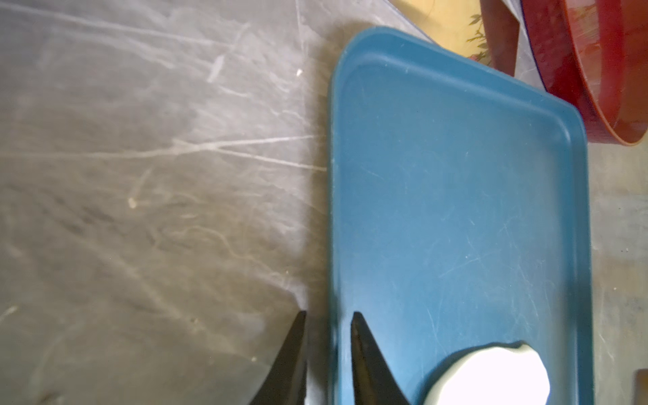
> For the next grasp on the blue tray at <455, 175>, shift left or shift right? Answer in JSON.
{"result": "right"}
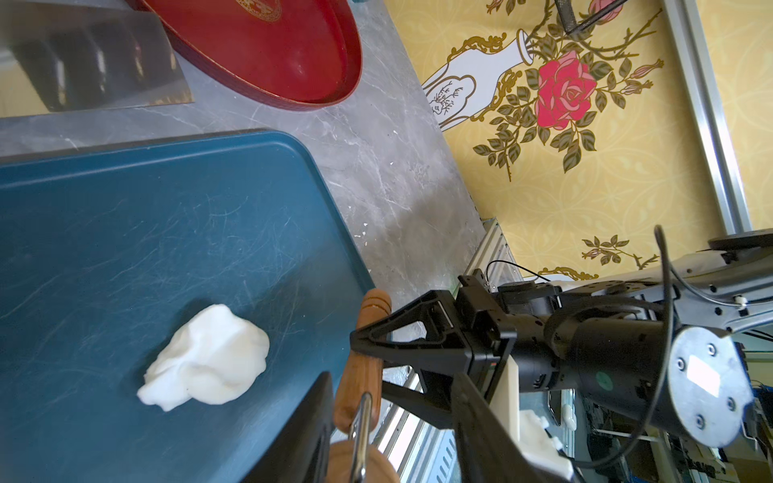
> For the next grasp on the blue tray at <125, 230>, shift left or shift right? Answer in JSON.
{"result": "left"}
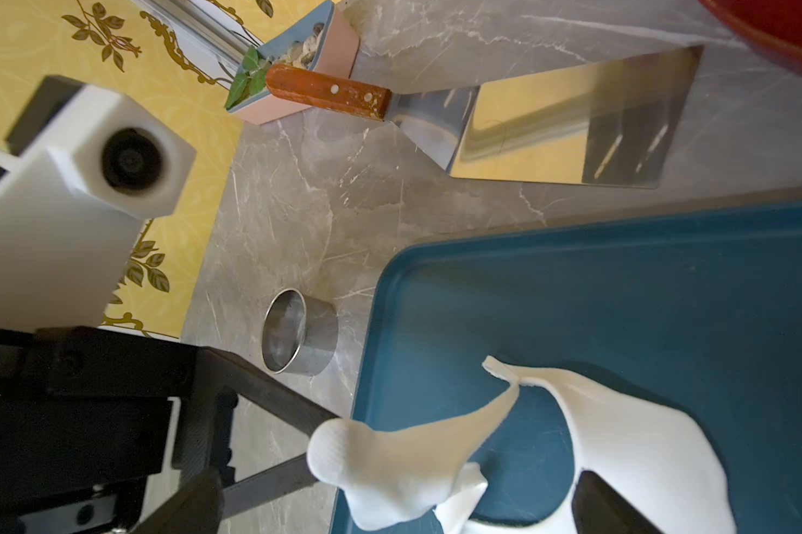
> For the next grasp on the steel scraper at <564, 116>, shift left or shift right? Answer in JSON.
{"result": "right"}
